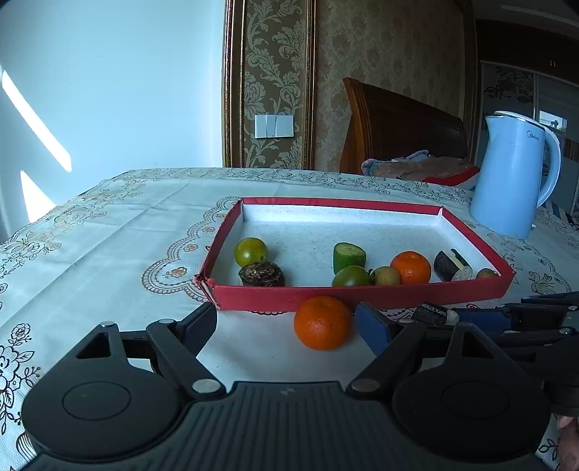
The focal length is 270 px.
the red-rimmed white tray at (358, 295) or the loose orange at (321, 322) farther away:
red-rimmed white tray
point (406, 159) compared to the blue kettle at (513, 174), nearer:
blue kettle at (513, 174)
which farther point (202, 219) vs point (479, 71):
point (479, 71)
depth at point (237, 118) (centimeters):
87.6
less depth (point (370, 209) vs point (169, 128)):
point (370, 209)
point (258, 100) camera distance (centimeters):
90.0
